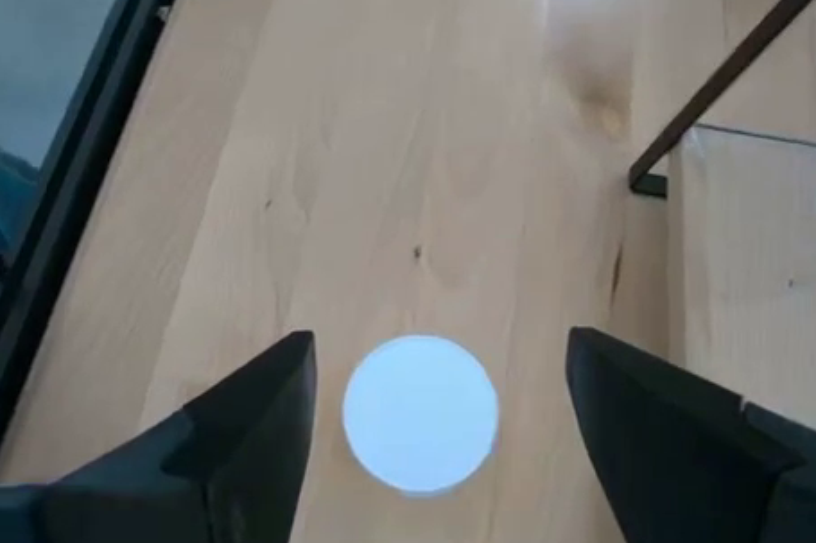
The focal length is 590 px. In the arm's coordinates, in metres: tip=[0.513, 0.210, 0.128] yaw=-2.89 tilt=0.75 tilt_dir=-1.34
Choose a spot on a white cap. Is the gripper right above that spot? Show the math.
White cap: pixel (420, 413)
Spot straight below the gripper: (419, 412)
Gap right in the picture ≈ 0.000 m
Gap up in the picture ≈ 0.000 m
Picture right, in the arm's axes = (cos(yaw), sin(yaw)) = (cos(-2.89), sin(-2.89)) = (-0.969, -0.249)
Picture up, in the arm's axes = (-sin(yaw), cos(yaw)) = (0.249, -0.969)
Move = gap right · picture right + gap up · picture up = 0.000 · (-0.969, -0.249) + 0.000 · (0.249, -0.969) = (0.000, 0.000) m
New position = tip + move = (0.513, 0.210) + (0.000, 0.000) = (0.513, 0.210) m
Length of the move = √(0.000² + 0.000²) = 0.000 m
Lined up (within 0.02 m)? 0.000 < 0.02, so yes
